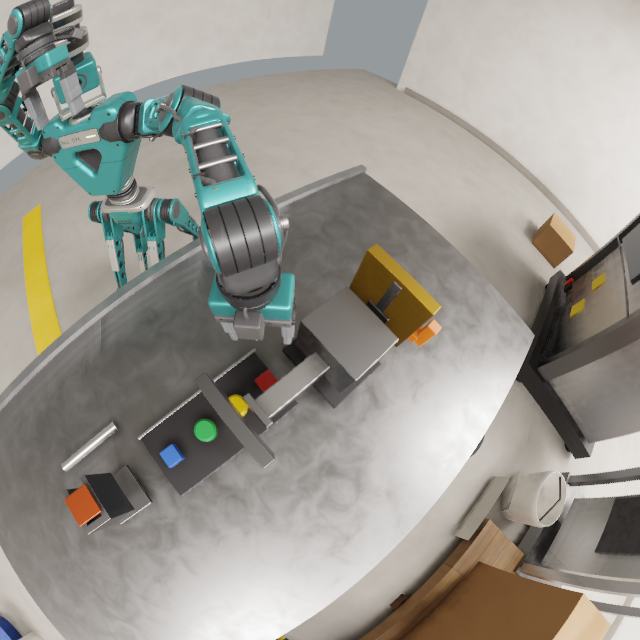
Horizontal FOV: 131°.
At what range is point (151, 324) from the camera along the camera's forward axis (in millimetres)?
528

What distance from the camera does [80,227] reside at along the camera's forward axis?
5.206ft

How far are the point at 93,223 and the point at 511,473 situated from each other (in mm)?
3553

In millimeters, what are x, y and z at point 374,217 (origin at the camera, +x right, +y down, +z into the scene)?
(159, -299, 768)

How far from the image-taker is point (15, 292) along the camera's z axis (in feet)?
4.104

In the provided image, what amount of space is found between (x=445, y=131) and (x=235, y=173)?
179.17 inches

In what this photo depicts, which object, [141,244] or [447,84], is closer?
[141,244]

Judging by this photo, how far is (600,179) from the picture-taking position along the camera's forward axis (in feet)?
7.422

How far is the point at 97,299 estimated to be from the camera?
138.9cm

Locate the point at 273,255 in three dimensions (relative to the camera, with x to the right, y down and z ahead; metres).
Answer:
(-0.039, -0.054, 0.227)

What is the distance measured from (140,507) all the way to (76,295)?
1.727m

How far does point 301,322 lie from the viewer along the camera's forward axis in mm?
410

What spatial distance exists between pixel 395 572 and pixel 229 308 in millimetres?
1621

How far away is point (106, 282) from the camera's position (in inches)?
56.97

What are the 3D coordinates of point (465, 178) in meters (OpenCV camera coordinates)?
(1.700, -1.654, 2.670)

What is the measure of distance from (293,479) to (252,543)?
6.03 inches

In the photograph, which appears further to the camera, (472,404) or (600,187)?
(600,187)

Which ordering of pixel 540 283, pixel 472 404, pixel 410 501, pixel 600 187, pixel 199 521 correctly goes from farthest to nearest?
pixel 600 187, pixel 540 283, pixel 472 404, pixel 410 501, pixel 199 521

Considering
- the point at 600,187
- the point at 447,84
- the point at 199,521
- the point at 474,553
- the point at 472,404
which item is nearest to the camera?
the point at 199,521

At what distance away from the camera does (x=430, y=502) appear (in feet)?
1.513

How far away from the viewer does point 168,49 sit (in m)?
2.596

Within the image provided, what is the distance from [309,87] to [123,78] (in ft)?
10.411

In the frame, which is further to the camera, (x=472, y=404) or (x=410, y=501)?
(x=472, y=404)
